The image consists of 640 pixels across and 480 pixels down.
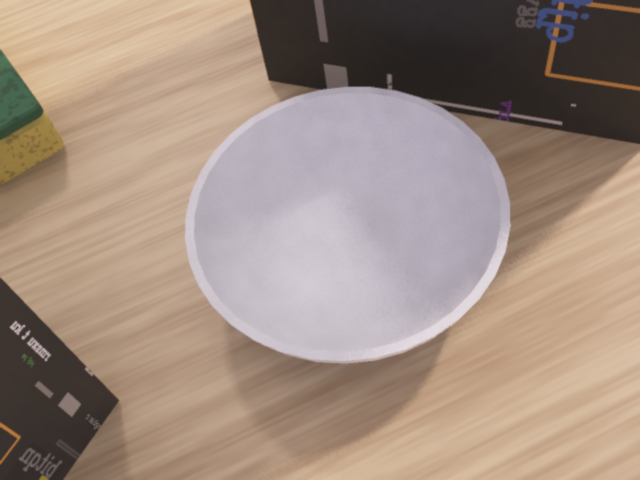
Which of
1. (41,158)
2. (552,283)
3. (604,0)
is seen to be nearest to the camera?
(604,0)

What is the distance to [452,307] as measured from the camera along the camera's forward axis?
0.24 meters

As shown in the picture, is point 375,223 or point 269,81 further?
point 269,81

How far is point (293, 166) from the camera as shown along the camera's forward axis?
29.0 centimetres

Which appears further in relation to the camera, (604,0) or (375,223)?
(375,223)

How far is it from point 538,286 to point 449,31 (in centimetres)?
9.5

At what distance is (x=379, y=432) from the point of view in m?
0.25

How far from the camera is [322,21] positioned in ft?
0.95

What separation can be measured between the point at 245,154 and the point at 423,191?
0.07 meters

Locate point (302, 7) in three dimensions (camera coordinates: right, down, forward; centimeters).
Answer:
(-0.6, -8.6, 28.6)

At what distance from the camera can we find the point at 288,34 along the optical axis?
301mm

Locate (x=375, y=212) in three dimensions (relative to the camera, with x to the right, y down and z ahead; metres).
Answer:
(0.020, -0.010, 0.285)

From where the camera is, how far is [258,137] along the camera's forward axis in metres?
0.28

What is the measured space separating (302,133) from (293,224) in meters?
0.03

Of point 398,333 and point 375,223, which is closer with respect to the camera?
point 398,333

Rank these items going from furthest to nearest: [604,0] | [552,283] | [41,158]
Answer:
1. [41,158]
2. [552,283]
3. [604,0]

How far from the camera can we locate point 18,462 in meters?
0.22

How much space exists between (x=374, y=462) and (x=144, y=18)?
0.23m

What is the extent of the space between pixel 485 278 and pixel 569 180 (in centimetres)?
7.5

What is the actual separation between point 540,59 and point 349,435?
0.14m

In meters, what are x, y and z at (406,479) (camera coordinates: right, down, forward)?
(0.027, 0.074, 0.238)

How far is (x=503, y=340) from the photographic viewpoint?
0.845 feet

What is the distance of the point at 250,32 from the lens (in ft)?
1.14
